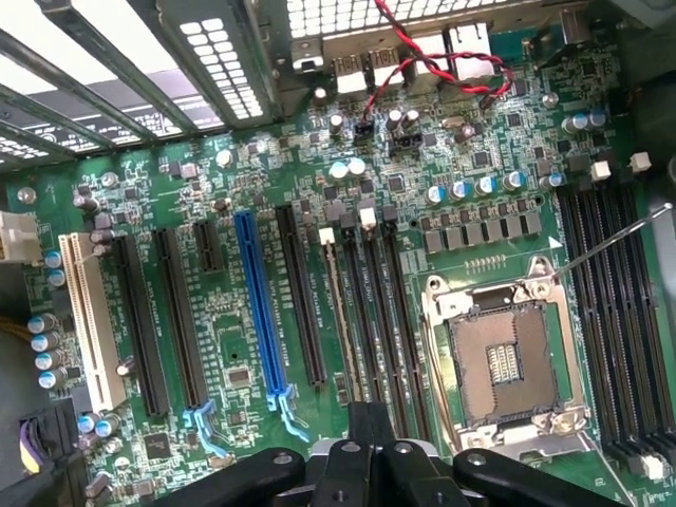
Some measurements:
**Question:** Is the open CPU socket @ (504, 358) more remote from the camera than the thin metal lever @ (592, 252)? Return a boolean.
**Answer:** True

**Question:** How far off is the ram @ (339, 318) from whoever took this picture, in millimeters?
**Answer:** The ram @ (339, 318) sits about 213 mm away.

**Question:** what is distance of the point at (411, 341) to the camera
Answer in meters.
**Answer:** 0.210 m, roughly.

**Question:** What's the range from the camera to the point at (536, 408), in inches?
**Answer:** Close to 8.4 in.

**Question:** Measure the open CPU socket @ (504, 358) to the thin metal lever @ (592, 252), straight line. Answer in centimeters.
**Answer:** About 6.9 cm, straight-line.

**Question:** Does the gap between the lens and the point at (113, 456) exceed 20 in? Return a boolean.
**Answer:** False

